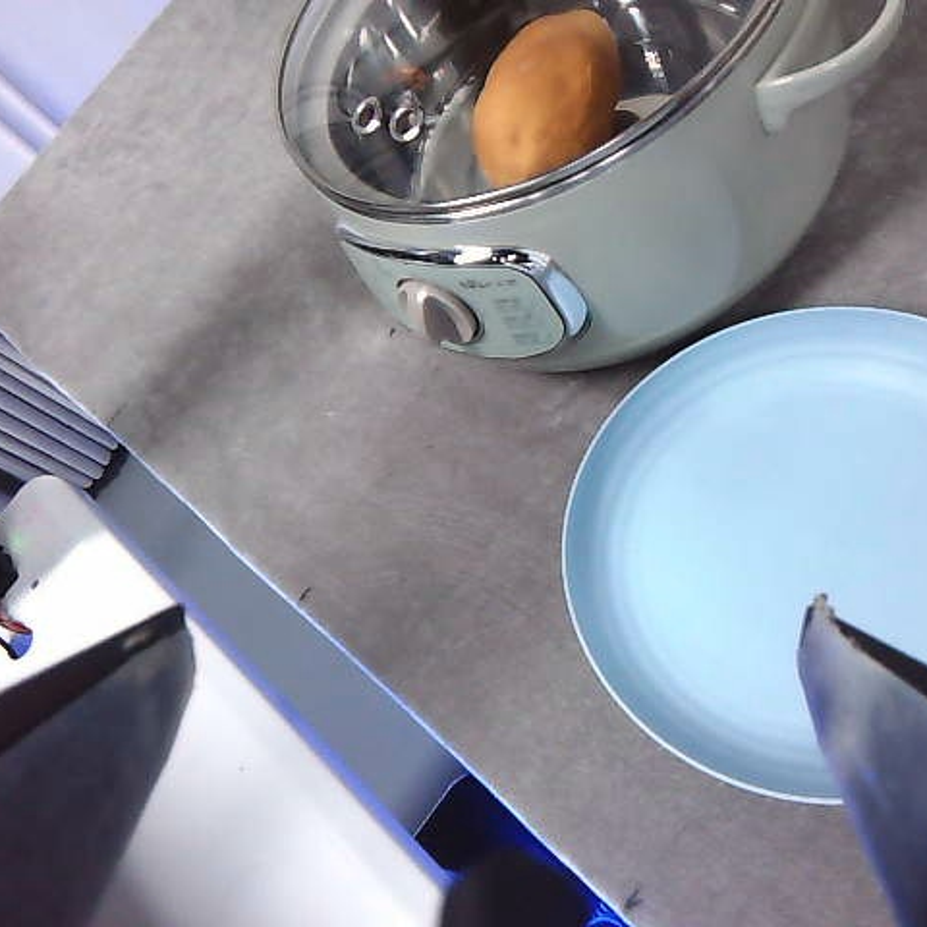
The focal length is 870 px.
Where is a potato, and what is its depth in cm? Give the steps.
Location: (551, 87)
Opposite edges: (473, 122), (619, 64)
Size in the image = sqrt((619 - 473)^2 + (122 - 64)^2) = 157 px
Real size: about 7.3 cm
Depth = focal length * real size / size in the image = 870 * 7.3 / 157 = 40.5 cm
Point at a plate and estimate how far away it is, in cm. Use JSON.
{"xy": [860, 454], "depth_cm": 36.0}
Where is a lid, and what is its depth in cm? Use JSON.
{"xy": [383, 76], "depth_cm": 44.4}
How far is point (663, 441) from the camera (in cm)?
39.5
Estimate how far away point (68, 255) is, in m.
0.677
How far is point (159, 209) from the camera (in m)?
0.654
